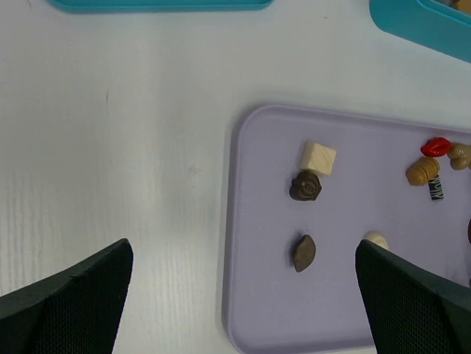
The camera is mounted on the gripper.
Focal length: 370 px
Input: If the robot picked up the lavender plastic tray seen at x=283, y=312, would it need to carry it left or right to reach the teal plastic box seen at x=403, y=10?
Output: right
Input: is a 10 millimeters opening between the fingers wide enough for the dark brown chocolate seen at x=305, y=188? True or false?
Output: false
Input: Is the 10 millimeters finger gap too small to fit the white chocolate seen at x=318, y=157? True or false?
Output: true
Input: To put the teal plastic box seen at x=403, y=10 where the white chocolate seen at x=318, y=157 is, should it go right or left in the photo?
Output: left
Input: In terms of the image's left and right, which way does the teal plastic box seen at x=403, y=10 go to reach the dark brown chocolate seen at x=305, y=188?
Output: left
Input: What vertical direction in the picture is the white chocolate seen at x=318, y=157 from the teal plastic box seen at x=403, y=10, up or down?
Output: down
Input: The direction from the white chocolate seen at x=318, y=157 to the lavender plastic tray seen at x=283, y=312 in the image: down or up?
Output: down
